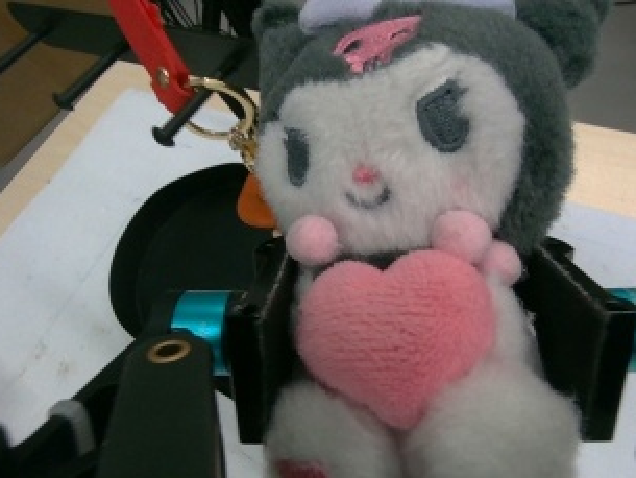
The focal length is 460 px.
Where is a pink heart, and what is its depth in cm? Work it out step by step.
Location: (395, 328)
Opposite edges: (329, 387), (458, 259)
Size in the image = sqrt((458 - 329)^2 + (387 - 259)^2) = 182 px
Actual size ≈ 2.8 cm
Depth = focal length * actual size / size in the image = 460 * 2.8 / 182 = 7.1 cm
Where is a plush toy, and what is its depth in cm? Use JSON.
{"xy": [413, 161], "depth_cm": 7.7}
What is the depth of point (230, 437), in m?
0.295
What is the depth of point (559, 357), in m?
0.082
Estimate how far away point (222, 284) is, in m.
0.349
